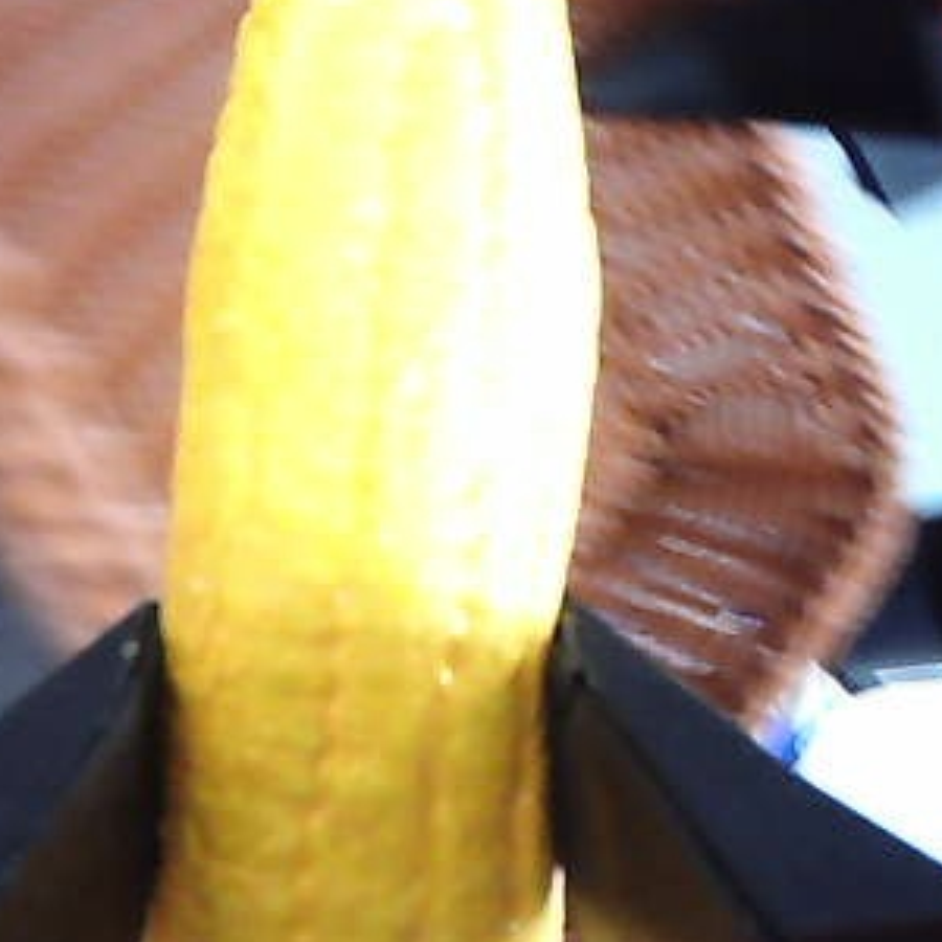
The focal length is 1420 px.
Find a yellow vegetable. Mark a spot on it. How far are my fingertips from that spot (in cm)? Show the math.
Where the fingertips would meet: pixel (352, 647), depth ~ 13.3 cm
Yellow vegetable: pixel (397, 277), depth ~ 10.8 cm
Ahead = object depth - fingertip depth = 10.8 - 13.3 = -2.5 cm
Right of the fingertips ~ 0.3 cm
Down from the fingertips ~ -3.3 cm
Straight-line distance = sqrt(ahead**2 + right**2 + down**2) = sqrt((-2.5)**2 + 0.3**2 + (-3.3)**2) = 4.2 cm
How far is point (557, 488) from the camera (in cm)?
11.3
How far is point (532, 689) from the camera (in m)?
0.109
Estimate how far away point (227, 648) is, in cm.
10.6
